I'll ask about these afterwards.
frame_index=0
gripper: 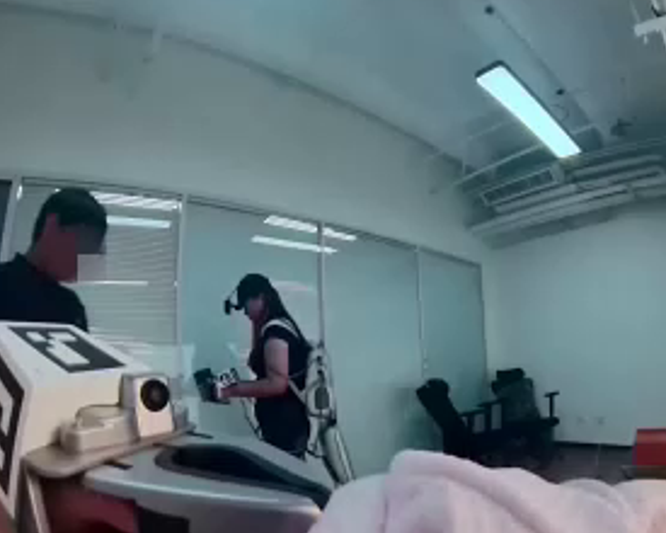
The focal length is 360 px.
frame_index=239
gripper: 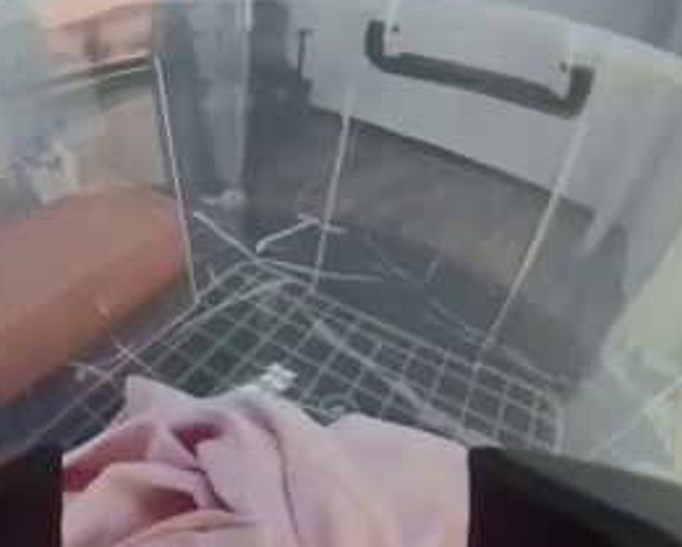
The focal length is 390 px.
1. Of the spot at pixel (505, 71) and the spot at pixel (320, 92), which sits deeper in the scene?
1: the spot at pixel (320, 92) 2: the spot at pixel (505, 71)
1
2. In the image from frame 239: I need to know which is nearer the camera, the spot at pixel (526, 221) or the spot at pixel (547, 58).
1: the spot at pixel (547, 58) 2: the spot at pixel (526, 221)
1
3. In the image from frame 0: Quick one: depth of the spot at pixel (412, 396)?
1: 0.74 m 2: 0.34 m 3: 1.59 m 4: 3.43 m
4
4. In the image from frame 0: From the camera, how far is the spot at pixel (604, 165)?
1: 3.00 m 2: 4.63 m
1
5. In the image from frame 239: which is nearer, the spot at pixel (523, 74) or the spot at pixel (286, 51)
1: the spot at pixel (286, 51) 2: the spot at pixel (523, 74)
2
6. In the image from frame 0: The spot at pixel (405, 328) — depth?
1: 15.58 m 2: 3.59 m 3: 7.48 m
2
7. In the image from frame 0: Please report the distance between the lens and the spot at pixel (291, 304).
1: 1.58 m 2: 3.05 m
2
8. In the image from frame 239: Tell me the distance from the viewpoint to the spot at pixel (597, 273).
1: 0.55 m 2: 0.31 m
2
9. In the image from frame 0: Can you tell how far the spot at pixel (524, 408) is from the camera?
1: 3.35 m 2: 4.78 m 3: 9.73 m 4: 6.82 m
1
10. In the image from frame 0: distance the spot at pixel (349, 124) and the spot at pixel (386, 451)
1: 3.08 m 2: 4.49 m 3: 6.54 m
1
